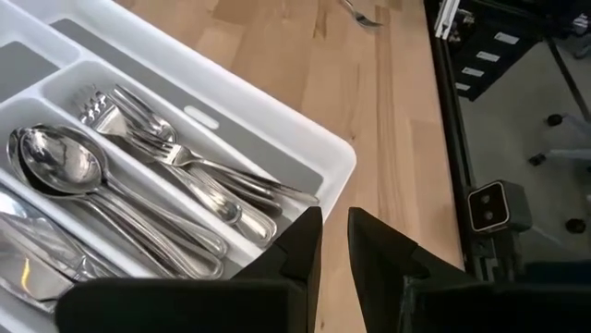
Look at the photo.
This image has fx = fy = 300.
foreground pick, pixel (104, 169) vs pixel (538, 124): Pixel (104, 169)
deeper object, pixel (452, 71) vs pixel (126, 126): Pixel (452, 71)
pixel (488, 244) depth from viewpoint: 30.2 cm
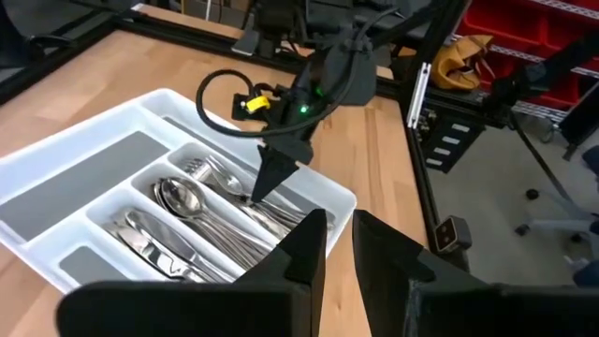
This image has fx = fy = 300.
foreground pick, pixel (273, 54) vs pixel (23, 99): Pixel (23, 99)
deeper object, pixel (152, 178) vs pixel (420, 267): Pixel (152, 178)
pixel (221, 201) depth from viewpoint: 40.6 cm
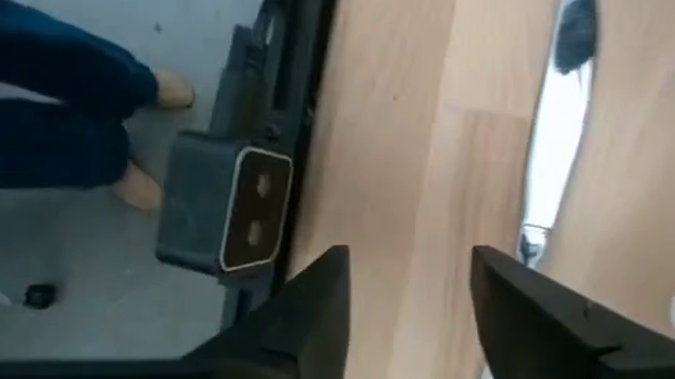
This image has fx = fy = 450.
foreground pick, pixel (397, 306) vs pixel (239, 241): Pixel (239, 241)
pixel (372, 79) depth from viewpoint: 19.5 cm
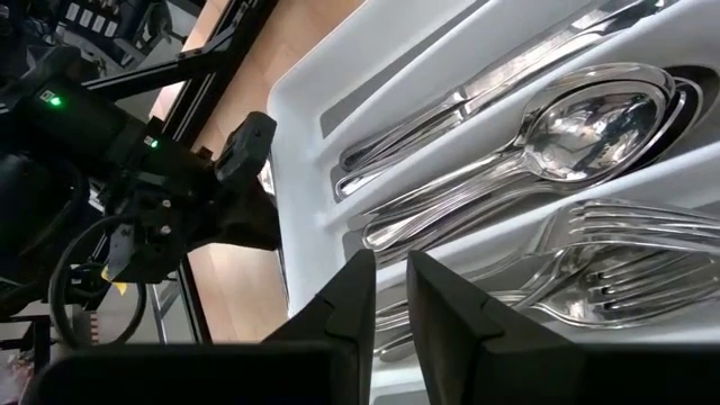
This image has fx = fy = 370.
foreground pick, pixel (182, 113) vs pixel (46, 226): Pixel (46, 226)
pixel (334, 18) depth from viewpoint: 35.5 cm
